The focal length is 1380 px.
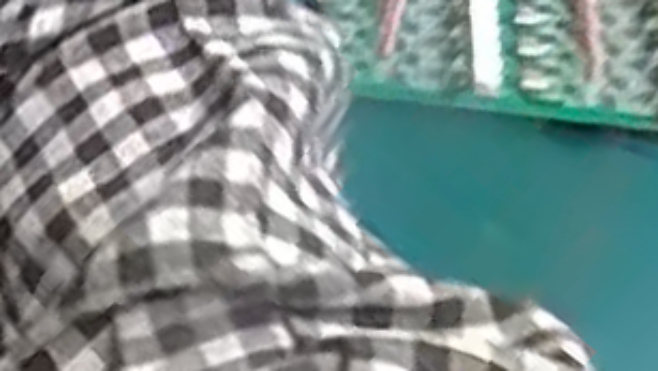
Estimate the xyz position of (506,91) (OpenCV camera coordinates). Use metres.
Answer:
(0.053, -0.028, 0.426)

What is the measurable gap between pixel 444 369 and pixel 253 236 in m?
0.040

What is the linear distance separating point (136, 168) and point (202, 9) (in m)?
0.040

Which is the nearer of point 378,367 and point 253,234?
point 378,367

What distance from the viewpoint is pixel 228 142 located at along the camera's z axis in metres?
0.231

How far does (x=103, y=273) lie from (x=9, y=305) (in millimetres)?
51

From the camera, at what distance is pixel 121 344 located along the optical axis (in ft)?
0.739

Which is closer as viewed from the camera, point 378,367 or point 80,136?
point 378,367

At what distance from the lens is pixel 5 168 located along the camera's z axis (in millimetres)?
270

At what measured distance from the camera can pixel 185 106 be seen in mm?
257

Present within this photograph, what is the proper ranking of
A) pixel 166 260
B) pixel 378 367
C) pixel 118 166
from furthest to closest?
pixel 118 166 → pixel 166 260 → pixel 378 367

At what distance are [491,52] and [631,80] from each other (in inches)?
1.69

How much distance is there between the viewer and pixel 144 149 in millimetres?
255

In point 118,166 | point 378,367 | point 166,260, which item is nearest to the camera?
point 378,367

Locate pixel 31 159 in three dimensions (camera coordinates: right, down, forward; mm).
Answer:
(-58, -5, 267)

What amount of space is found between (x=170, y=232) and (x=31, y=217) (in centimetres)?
4.8

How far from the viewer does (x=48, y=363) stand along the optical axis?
0.229m

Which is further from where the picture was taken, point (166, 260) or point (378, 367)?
point (166, 260)

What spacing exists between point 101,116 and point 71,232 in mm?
25

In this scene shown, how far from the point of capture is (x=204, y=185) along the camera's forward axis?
226 millimetres

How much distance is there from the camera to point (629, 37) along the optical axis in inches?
17.67

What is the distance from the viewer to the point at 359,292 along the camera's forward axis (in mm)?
225

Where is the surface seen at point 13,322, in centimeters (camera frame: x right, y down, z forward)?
(-6.1, 2.7, 26.5)
